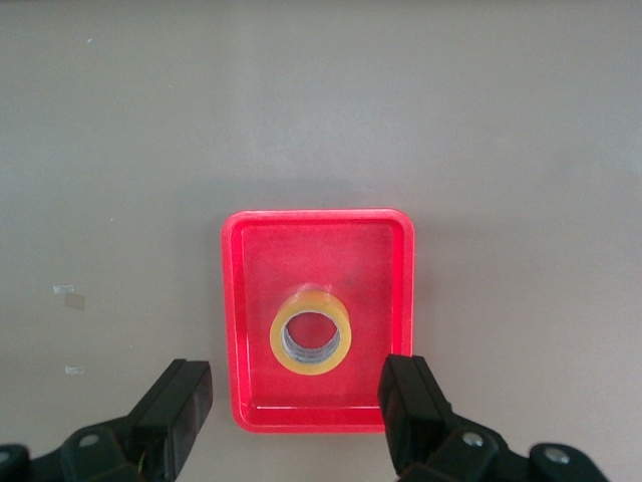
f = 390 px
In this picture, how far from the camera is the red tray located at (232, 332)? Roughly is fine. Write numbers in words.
Fifty-six centimetres

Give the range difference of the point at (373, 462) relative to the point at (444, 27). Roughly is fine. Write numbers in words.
Ten centimetres

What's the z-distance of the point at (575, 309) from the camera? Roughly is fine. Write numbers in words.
Fifty-seven centimetres

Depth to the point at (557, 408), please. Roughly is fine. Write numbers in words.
Fifty-nine centimetres

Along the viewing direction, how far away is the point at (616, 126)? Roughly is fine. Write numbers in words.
Fifty-two centimetres

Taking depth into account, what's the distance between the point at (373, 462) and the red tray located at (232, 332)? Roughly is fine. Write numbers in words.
Thirty-one centimetres

